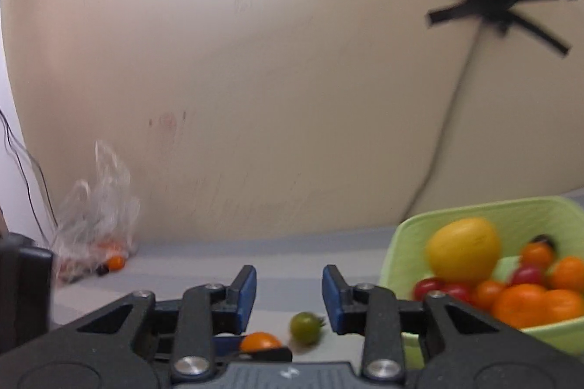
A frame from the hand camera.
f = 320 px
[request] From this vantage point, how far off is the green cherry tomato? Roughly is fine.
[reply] The green cherry tomato appears at a camera distance of 24 cm.
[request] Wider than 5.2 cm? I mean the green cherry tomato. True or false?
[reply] False
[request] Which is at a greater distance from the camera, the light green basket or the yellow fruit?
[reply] Of the light green basket and the yellow fruit, the one sitting further away is the light green basket.
